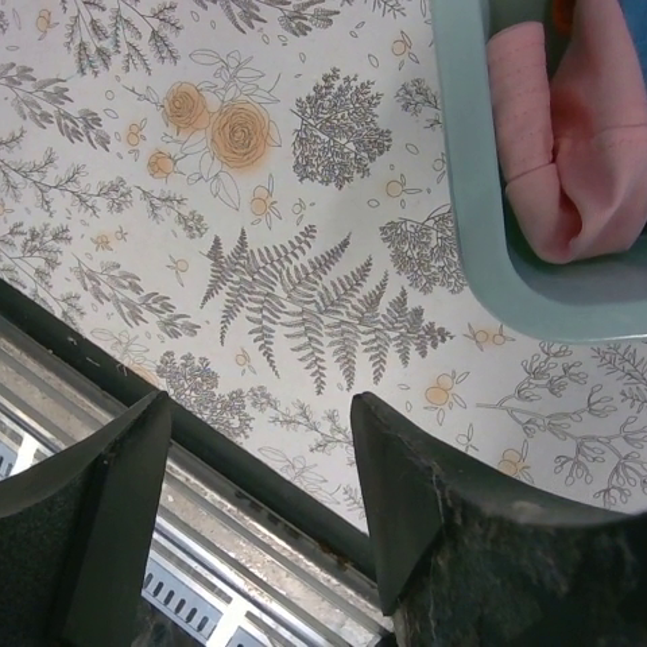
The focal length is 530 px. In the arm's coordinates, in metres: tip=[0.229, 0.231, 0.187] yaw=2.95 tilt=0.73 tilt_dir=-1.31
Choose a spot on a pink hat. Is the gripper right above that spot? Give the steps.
Pink hat: pixel (569, 148)
Spot straight below the gripper: (375, 297)
Offset right in the picture ≈ 0.081 m
Offset up in the picture ≈ 0.072 m
Picture right, in the arm's axes = (cos(yaw), sin(yaw)) = (cos(2.95), sin(2.95)) = (-0.982, 0.190)
Picture up, in the arm's axes = (-sin(yaw), cos(yaw)) = (-0.190, -0.982)
Move = offset right × picture right + offset up × picture up = 0.081 × (-0.982, 0.190) + 0.072 × (-0.190, -0.982) = (-0.093, -0.055) m
New position = tip + move = (0.229, 0.231) + (-0.093, -0.055) = (0.136, 0.176) m
Distance to move = √((-0.093)² + (-0.055)²) = 0.108 m
Lined up (within 0.02 m)? 0.108 ≥ 0.02, so no
